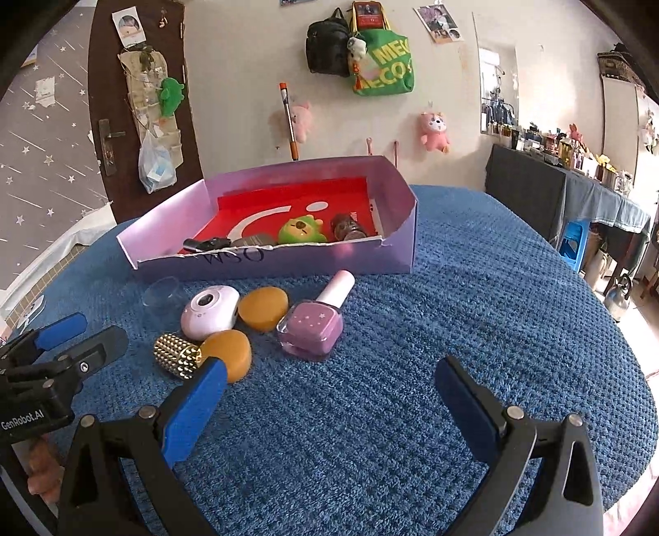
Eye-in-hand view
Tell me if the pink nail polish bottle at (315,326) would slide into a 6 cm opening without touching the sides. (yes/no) yes
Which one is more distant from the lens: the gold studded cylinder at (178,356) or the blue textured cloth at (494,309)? the blue textured cloth
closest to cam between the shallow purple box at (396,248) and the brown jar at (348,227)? the shallow purple box
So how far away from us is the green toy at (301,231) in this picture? approx. 23.6 cm
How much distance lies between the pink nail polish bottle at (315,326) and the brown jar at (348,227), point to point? approx. 12.1 cm
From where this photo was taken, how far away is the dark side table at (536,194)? approx. 83.6 cm
